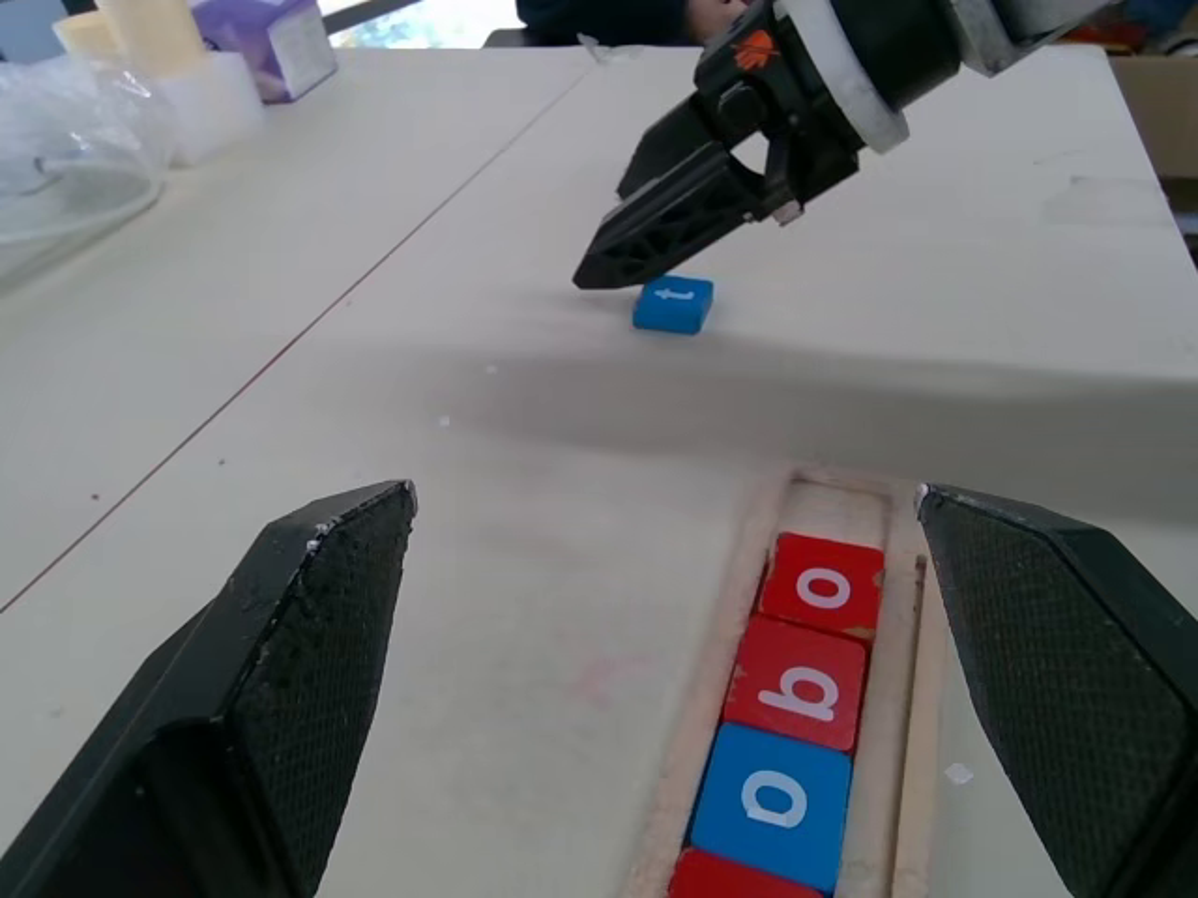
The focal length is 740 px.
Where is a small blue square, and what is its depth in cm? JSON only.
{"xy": [676, 304], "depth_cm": 31.0}
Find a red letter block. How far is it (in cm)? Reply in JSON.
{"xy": [820, 584], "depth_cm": 20.8}
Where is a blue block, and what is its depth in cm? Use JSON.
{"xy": [772, 809], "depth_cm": 16.4}
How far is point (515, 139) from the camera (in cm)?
49.7
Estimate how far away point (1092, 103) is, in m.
0.462
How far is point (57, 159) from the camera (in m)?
0.413
